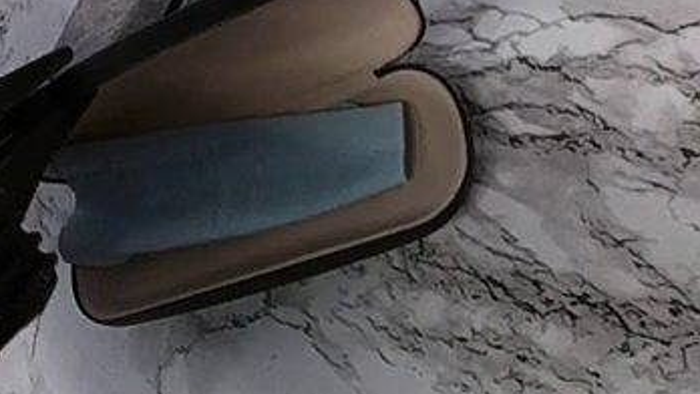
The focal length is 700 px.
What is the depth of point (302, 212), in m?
0.230
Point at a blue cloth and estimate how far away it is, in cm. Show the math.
Pixel: (188, 185)
Edge pixels: (222, 126), (239, 233)
Span in pixels = √((239 - 222)² + (233 - 126)²) = 108 px
Real span ≈ 3.9 cm
Depth = focal length × real span / span in pixels = 700 × 3.9 / 108 = 25.3 cm
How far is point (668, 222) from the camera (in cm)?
17.9
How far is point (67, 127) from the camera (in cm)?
19.9
